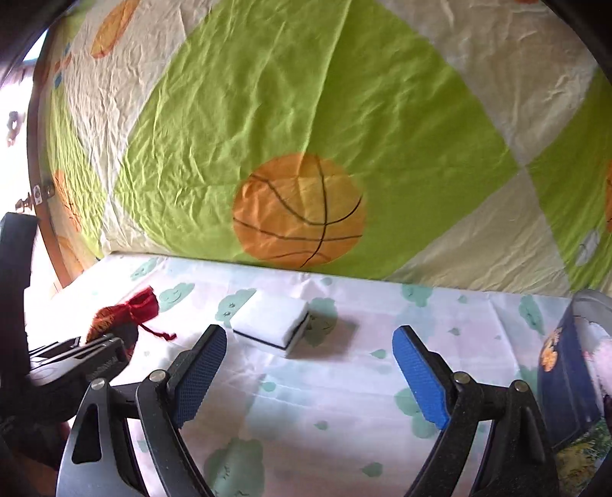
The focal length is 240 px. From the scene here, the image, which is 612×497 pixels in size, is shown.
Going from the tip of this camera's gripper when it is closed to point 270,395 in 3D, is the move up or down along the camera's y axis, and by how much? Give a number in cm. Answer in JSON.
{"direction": "down", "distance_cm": 6.7}

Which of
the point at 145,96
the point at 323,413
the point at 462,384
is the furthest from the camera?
the point at 145,96

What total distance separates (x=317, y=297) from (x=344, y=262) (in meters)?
0.054

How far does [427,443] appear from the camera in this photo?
0.114 m

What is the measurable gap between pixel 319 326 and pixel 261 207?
5.39 inches

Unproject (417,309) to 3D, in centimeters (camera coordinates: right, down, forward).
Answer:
(12.2, 5.1, 24.0)

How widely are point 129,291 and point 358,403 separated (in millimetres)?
334

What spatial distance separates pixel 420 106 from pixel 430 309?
0.210 meters

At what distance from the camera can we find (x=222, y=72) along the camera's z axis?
0.535 feet

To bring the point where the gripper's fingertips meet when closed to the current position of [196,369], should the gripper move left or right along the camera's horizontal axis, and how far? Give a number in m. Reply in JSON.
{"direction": "left", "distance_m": 0.046}

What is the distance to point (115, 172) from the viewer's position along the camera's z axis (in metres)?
0.248

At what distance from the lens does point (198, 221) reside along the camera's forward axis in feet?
0.882

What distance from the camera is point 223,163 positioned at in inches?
8.57

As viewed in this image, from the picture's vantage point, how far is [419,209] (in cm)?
21.7

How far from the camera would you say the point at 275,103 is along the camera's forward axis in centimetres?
17.6

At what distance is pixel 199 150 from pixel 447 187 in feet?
0.851

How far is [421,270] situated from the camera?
26.9cm

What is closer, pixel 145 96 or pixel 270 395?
pixel 270 395

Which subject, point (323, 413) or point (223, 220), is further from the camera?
point (223, 220)

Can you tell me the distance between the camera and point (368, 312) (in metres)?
0.242

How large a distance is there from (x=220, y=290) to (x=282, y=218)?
122 millimetres

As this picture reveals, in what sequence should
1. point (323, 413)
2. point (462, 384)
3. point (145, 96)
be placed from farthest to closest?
1. point (145, 96)
2. point (323, 413)
3. point (462, 384)

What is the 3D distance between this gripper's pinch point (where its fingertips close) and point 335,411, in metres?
0.078

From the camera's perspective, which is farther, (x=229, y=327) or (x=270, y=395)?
(x=229, y=327)

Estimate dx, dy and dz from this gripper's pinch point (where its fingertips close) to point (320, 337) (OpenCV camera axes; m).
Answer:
(0.010, 0.034, 0.087)

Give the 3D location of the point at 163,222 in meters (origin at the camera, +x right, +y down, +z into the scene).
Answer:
(-0.204, -0.057, 0.282)

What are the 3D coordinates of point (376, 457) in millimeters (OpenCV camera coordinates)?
(46, 130, 112)
